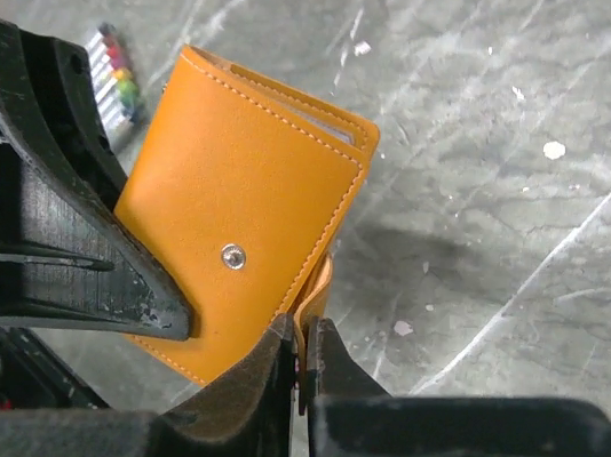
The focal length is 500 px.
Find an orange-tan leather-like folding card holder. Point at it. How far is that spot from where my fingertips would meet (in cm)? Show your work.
Where the fingertips would meet: pixel (306, 330), depth: about 14.9 cm
Orange-tan leather-like folding card holder: pixel (247, 176), depth: about 16.2 cm
Ahead = object depth - fingertip depth = 16.2 - 14.9 = 1.3 cm
Right of the fingertips: about -2.0 cm
Down from the fingertips: about -4.9 cm
Total distance = sqrt(ahead^2 + right^2 + down^2) = sqrt(1.3^2 + (-2.0)^2 + (-4.9)^2) = 5.4 cm
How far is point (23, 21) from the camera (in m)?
0.492
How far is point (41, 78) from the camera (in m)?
0.182
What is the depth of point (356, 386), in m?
0.091
